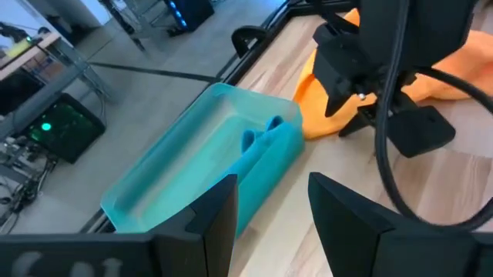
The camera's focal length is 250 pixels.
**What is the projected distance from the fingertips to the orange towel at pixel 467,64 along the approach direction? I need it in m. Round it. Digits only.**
0.20

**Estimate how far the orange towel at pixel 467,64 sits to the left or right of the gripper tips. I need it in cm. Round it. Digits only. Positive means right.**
24

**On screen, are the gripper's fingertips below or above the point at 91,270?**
above

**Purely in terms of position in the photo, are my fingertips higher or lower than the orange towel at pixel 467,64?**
lower

